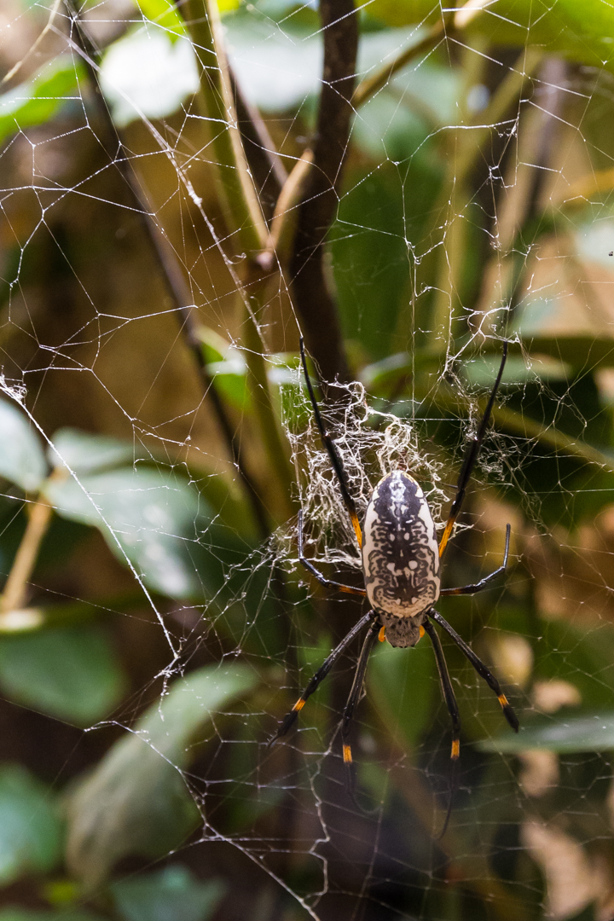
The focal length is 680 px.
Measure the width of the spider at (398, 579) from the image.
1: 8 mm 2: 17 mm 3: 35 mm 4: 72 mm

3

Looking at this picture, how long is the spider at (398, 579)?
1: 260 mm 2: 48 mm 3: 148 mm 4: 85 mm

4

